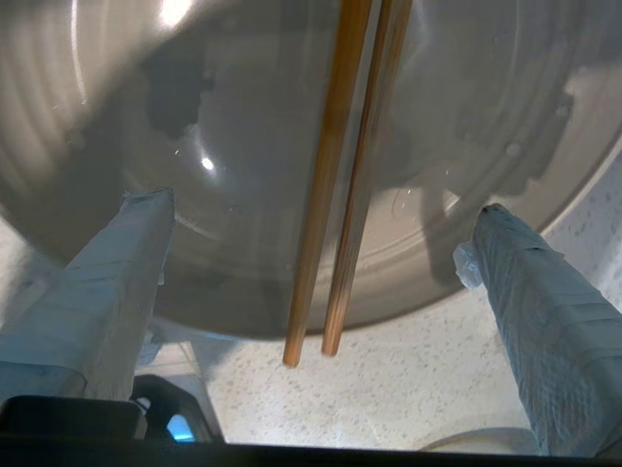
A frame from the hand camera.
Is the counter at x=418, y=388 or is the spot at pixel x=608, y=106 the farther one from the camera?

Between the counter at x=418, y=388 and the spot at pixel x=608, y=106, the greater distance from the camera belongs to the counter at x=418, y=388.

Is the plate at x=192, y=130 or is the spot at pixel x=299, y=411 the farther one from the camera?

Between the plate at x=192, y=130 and the spot at pixel x=299, y=411, the greater distance from the camera belongs to the spot at pixel x=299, y=411.

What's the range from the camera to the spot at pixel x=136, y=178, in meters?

The distance from the camera to the spot at pixel x=136, y=178 is 0.156 meters.

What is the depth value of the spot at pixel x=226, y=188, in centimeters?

The z-distance from the camera to the spot at pixel x=226, y=188 is 16.9 centimeters.

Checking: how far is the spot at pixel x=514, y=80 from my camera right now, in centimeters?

From the lens, the spot at pixel x=514, y=80 is about 15.7 centimeters away.

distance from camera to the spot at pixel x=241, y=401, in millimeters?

Seen from the camera, the spot at pixel x=241, y=401 lies at a depth of 261 millimeters.

